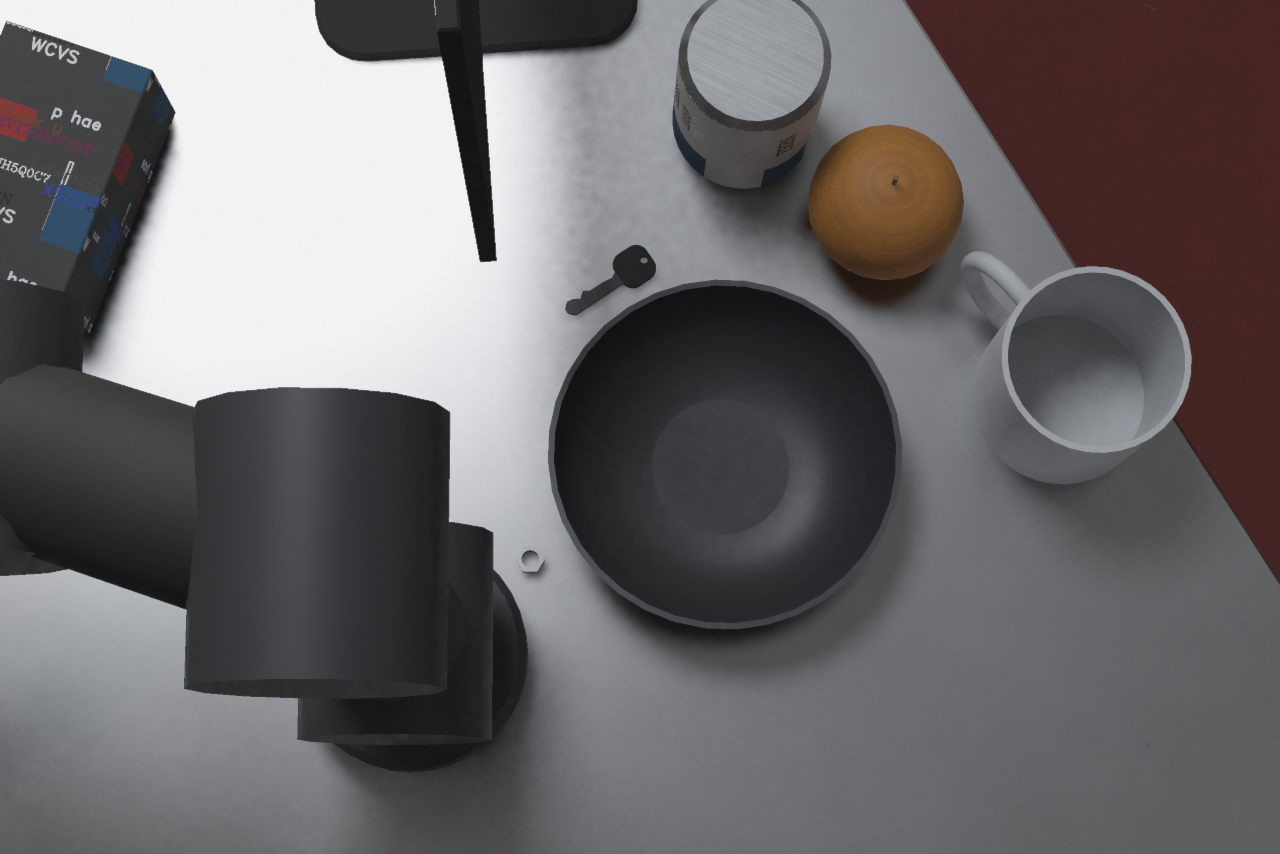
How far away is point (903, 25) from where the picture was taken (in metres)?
1.336

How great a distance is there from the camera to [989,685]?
1.274 metres

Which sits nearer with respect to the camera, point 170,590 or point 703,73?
point 170,590

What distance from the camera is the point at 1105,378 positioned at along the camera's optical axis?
1.300 meters

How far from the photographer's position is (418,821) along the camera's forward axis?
4.125 ft

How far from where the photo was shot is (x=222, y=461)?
0.833m

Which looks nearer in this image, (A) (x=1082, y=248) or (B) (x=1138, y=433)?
(B) (x=1138, y=433)

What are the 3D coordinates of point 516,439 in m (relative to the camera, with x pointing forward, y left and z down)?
(1.293, 0.063, 0.006)

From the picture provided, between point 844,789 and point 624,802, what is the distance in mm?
110

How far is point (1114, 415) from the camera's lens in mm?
1296

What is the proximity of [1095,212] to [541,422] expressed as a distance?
0.952 metres

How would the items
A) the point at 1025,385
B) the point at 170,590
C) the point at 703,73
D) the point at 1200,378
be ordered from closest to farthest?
the point at 170,590 → the point at 703,73 → the point at 1025,385 → the point at 1200,378

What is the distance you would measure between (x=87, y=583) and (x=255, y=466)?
1.572 feet

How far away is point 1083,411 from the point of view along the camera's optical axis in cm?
129.6

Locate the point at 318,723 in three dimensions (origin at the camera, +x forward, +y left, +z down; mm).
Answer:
(1125, 143, 132)

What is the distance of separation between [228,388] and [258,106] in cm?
15.1

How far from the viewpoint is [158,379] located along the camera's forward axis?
50.98 inches

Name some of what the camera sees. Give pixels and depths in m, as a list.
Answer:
- nut (525, 551): 1.275 m
- mug (1075, 368): 1.300 m
